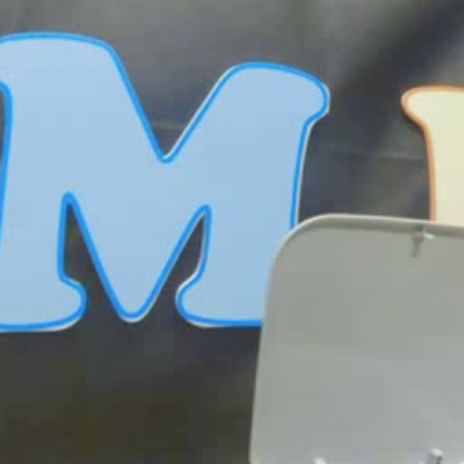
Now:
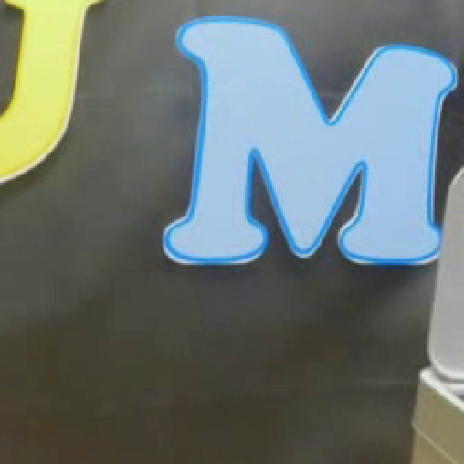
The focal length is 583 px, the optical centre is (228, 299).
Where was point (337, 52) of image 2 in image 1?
[180, 72]
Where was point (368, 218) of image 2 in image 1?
[212, 273]
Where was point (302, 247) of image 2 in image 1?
[130, 310]
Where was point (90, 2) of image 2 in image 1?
out of view
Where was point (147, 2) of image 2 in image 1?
out of view
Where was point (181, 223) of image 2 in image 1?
out of view
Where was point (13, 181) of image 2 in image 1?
out of view
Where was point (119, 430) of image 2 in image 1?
out of view
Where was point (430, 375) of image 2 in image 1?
out of view
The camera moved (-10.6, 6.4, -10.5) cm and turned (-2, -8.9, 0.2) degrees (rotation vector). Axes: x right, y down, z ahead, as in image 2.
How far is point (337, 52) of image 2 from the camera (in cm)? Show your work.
Match in image 1: (180, 72)
Lens distortion: too large to triangulate
Depth by eye ≈ 75.7 cm
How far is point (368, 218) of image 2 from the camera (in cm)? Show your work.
Match in image 1: (212, 273)
Lens distortion: too large to triangulate
Depth by eye ≈ 76.1 cm
